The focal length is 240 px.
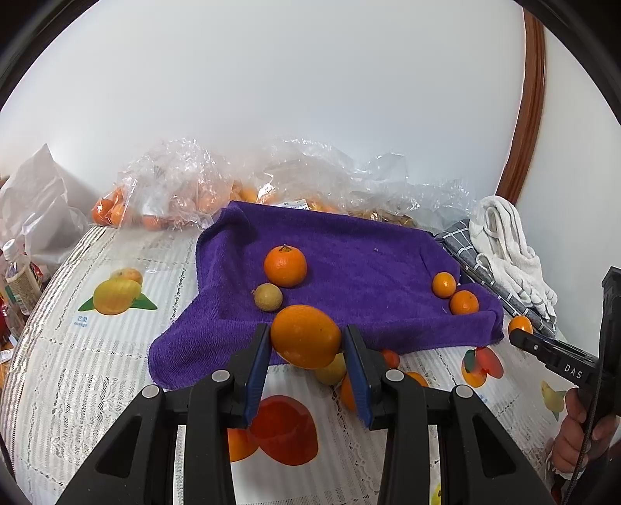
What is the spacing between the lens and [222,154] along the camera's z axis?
355mm

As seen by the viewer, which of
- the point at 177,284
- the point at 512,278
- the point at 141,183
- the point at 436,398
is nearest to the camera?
the point at 436,398

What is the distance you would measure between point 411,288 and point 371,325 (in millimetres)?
141

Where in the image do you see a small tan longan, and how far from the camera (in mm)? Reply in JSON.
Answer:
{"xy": [267, 298], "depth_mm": 197}

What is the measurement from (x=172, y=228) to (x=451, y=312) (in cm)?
37.6

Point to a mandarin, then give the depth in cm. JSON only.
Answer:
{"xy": [285, 265], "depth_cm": 22.1}

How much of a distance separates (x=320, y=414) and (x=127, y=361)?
0.149 metres

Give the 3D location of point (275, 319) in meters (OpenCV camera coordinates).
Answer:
(-0.015, 0.025, 0.116)

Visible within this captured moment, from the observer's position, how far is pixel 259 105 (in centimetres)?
32.6

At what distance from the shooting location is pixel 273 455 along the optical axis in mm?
113

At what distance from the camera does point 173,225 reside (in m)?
0.272

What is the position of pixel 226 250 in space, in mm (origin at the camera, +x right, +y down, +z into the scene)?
(-76, -18, 214)

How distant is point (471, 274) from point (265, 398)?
40.4cm

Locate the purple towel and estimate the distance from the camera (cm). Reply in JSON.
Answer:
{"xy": [349, 263], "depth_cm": 30.1}

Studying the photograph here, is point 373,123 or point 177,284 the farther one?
point 373,123

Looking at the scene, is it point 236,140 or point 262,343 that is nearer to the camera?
point 262,343

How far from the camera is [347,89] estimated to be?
0.333m

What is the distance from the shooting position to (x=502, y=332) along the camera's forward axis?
24.3 centimetres

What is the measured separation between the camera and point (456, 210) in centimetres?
38.7

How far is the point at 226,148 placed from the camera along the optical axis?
1.171 feet
